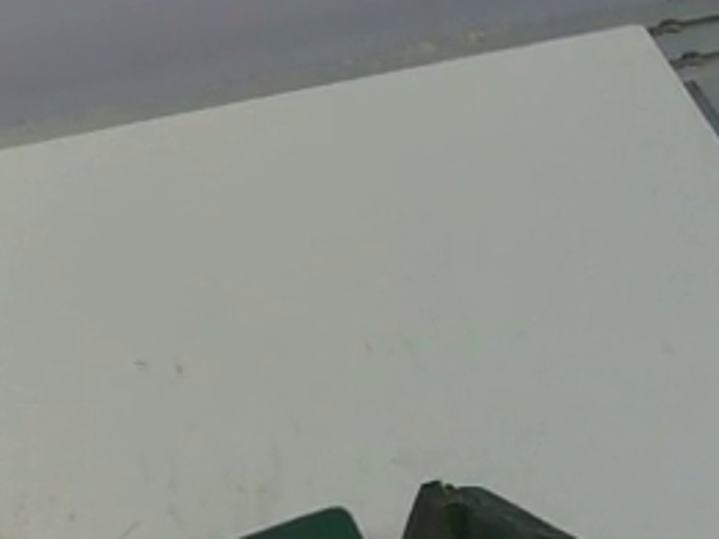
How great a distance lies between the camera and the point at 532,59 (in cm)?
65.0

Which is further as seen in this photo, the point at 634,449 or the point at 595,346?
the point at 595,346

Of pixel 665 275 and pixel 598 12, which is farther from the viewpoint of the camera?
pixel 598 12

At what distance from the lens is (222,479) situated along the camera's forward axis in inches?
18.45

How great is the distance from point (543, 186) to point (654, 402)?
0.13 metres

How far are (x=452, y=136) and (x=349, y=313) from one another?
4.89 inches

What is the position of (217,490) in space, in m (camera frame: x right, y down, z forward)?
(-0.056, 0.086, 0.465)

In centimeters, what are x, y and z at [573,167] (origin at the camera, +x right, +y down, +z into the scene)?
(9.4, -4.6, 58.9)

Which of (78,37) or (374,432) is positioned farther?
(78,37)

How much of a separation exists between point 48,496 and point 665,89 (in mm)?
357

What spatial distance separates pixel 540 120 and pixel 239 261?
0.17m

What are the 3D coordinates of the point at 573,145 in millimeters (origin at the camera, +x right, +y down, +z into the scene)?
(96, -57, 600)

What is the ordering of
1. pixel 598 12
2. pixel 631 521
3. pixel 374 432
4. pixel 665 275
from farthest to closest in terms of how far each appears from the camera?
pixel 598 12 → pixel 665 275 → pixel 374 432 → pixel 631 521

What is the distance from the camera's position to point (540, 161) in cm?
59.4

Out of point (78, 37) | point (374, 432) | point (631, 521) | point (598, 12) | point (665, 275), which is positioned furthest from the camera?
point (598, 12)

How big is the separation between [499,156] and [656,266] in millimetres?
97

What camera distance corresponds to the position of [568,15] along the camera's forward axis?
0.70 m

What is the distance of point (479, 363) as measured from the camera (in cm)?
50.7

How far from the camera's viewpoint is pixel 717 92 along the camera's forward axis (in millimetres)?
643

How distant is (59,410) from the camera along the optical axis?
1.623 feet

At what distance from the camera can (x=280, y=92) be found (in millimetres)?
669

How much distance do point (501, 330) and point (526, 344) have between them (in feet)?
0.04

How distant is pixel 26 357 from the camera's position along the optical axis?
0.52 meters
